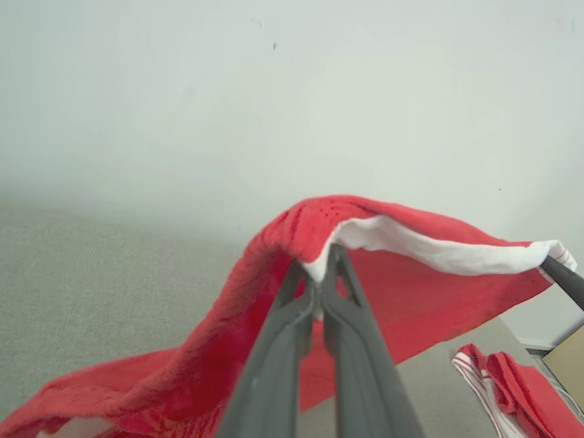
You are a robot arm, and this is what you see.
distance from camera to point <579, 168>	0.746 m
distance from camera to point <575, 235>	0.904 m
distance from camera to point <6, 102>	0.439 m
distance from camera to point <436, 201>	0.706 m
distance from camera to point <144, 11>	0.414 m
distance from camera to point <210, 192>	0.578 m
